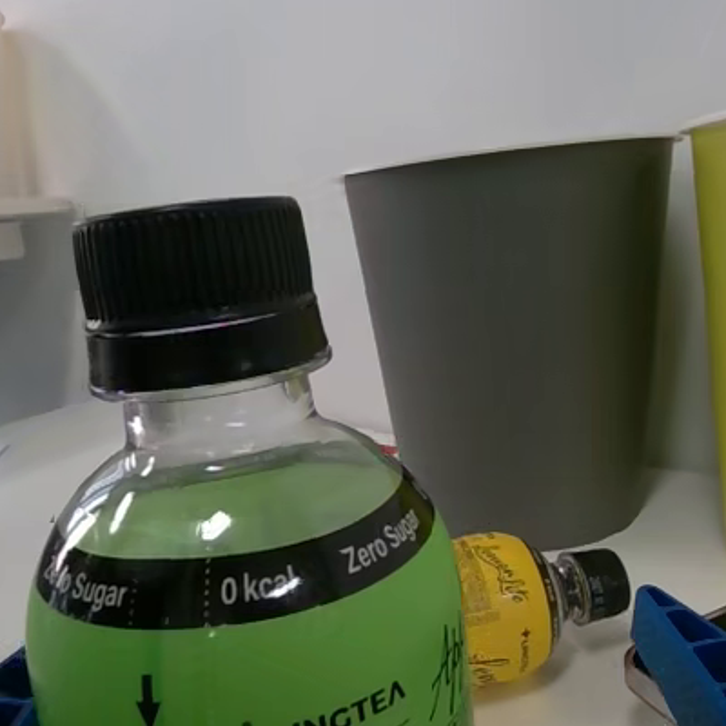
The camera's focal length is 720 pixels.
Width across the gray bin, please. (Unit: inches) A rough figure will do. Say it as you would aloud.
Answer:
Seven inches.
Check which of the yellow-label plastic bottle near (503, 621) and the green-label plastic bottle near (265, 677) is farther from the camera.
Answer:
The yellow-label plastic bottle.
